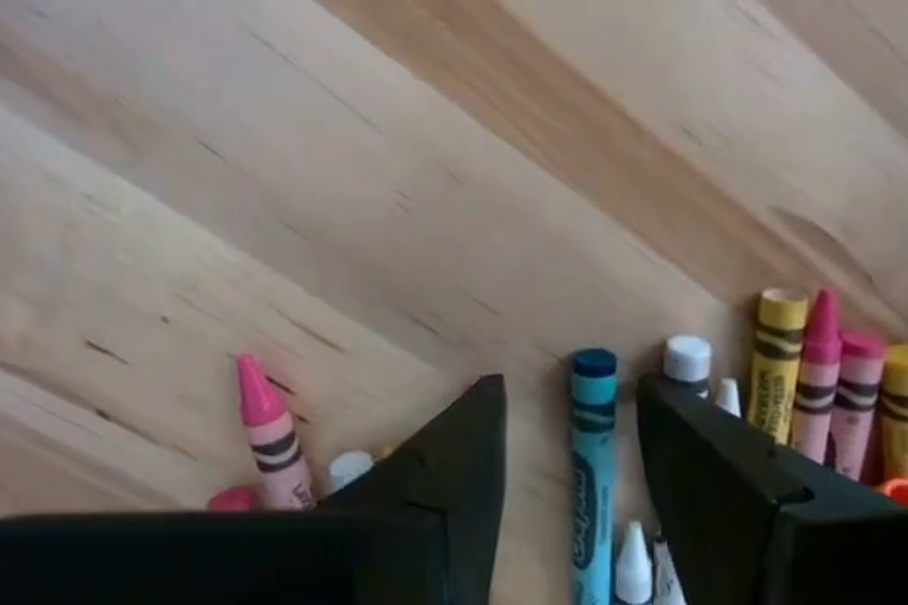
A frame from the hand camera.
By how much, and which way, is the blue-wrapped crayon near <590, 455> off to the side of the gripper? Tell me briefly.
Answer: For the blue-wrapped crayon near <590, 455>: 0.002 m right.
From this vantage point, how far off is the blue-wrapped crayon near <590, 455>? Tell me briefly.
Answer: 0.110 m from the camera.
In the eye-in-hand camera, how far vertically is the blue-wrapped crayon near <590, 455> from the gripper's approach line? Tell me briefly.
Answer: Just 0.012 m down.
